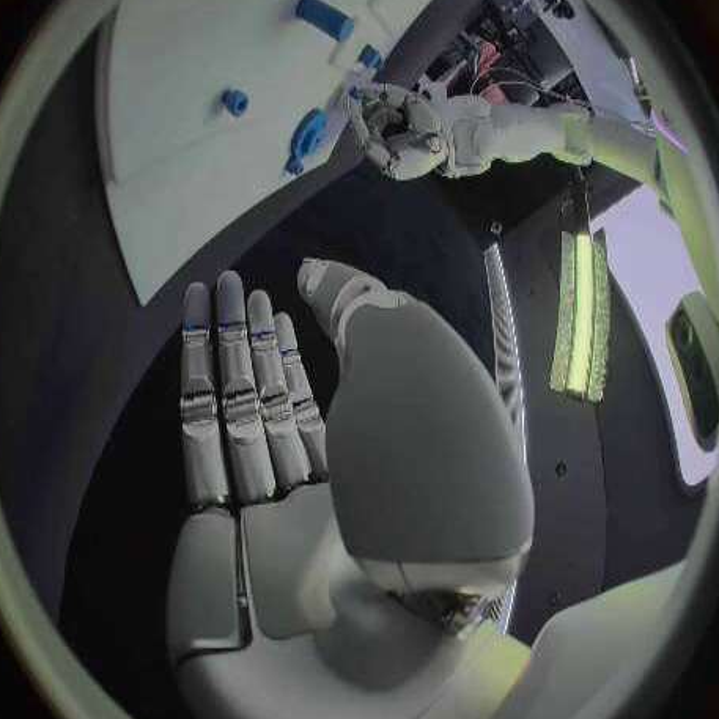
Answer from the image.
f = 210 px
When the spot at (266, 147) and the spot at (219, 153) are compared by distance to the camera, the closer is the spot at (219, 153).
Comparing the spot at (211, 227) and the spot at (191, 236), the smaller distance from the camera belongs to the spot at (191, 236).
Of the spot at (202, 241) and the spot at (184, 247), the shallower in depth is the spot at (184, 247).
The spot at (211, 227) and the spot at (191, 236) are 1.3 inches apart.
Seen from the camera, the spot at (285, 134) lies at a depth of 7.2 inches.
